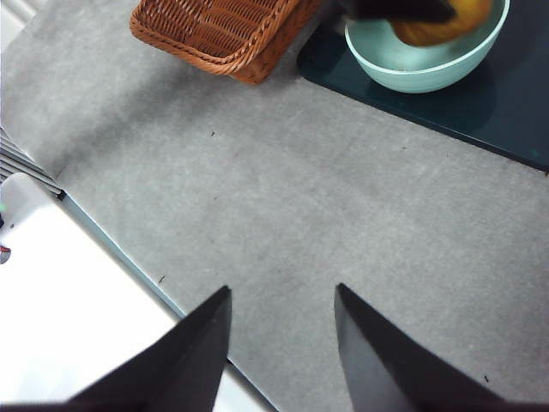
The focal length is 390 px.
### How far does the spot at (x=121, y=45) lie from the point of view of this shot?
53.1 centimeters

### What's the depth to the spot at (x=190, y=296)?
34.6 centimeters

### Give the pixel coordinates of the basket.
(x=219, y=29)

